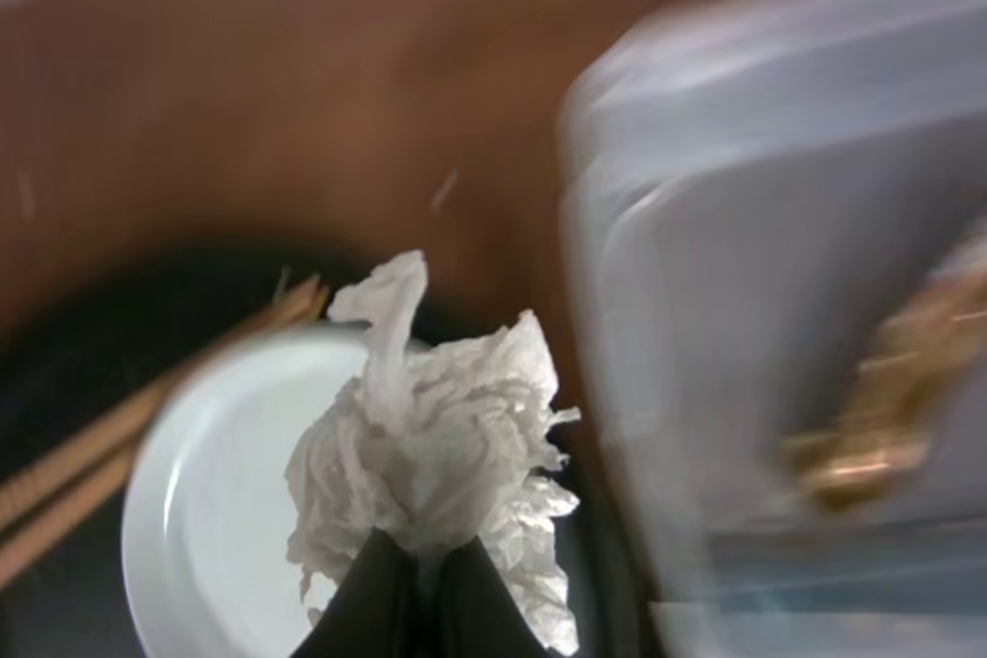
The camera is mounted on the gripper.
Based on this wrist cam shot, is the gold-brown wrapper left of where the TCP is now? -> No
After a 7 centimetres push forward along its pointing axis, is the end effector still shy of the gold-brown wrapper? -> Yes
